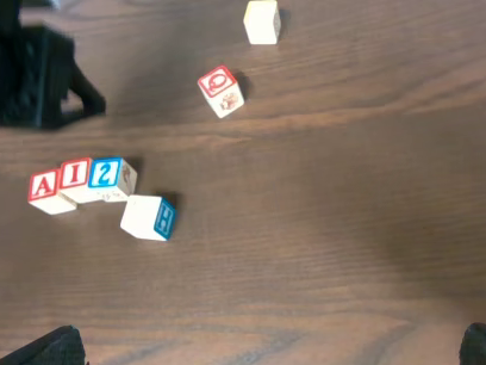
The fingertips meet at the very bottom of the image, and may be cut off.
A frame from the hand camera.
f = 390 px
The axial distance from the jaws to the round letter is 0.299 metres.
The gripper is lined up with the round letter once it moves 0.044 metres to the left and 0.025 metres up.
